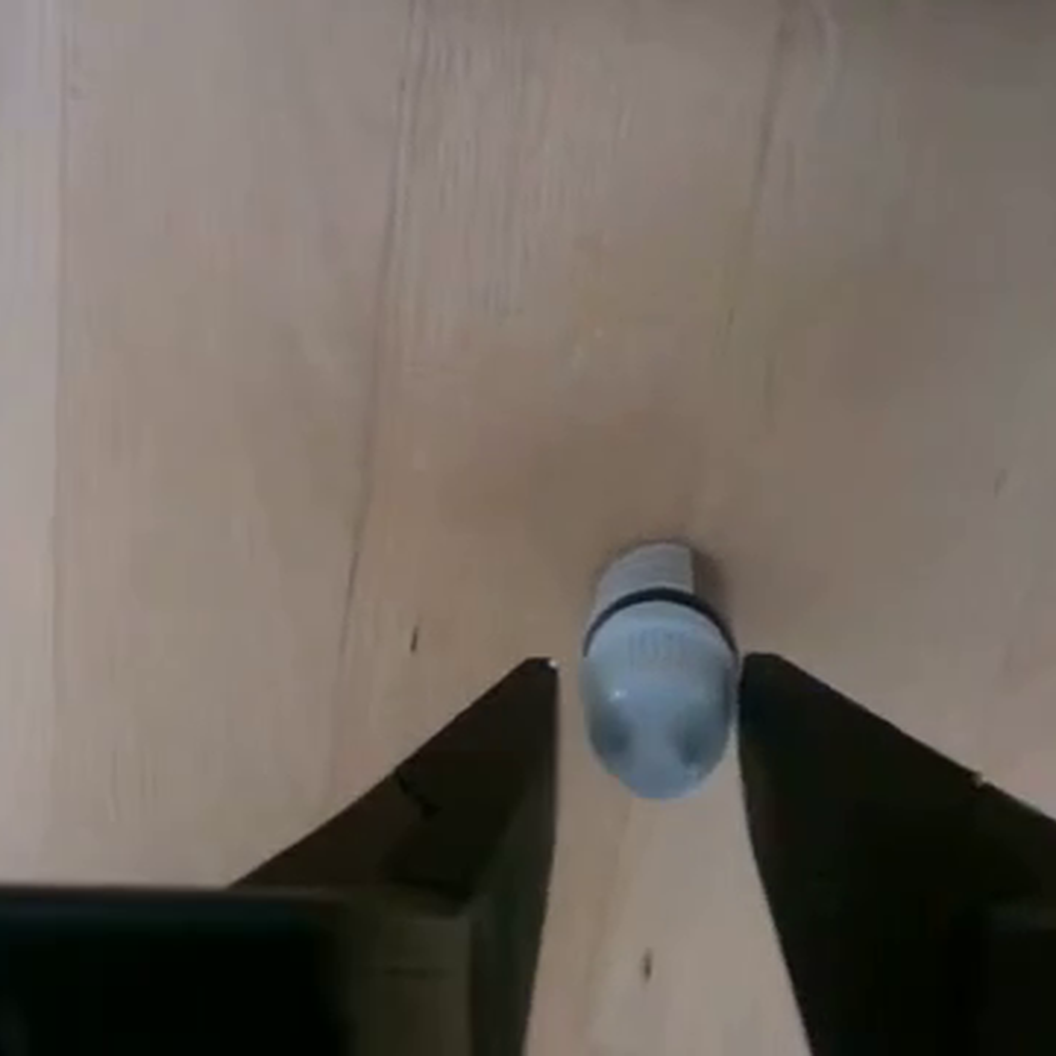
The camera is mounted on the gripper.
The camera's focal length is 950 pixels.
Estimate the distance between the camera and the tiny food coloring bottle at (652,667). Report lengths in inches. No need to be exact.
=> I'd estimate 4 in.
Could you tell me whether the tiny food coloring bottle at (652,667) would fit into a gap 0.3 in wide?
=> Nope
